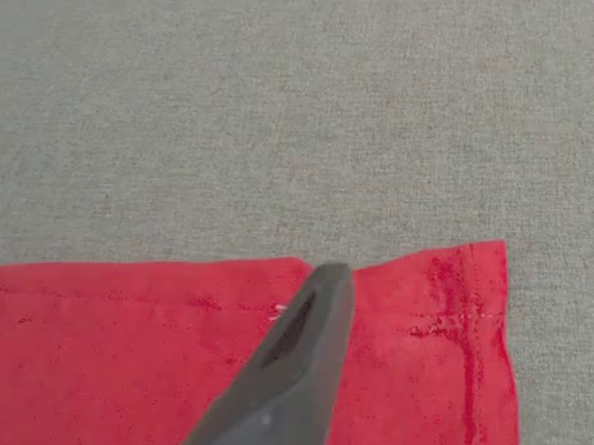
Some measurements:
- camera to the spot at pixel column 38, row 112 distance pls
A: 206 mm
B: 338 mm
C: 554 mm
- B
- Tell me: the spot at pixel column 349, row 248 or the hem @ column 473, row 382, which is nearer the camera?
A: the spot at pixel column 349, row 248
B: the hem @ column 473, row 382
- B
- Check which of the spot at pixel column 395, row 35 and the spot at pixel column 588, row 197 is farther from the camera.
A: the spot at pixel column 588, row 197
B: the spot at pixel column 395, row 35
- B
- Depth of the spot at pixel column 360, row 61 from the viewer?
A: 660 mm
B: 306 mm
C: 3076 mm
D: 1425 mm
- B
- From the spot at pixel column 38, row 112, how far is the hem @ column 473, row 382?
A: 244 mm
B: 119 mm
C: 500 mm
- A
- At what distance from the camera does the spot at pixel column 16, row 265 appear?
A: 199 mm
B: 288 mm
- B
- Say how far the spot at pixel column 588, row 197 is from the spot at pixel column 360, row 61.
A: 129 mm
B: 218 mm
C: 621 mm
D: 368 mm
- A
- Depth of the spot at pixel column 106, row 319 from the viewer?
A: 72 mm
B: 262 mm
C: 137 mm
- B
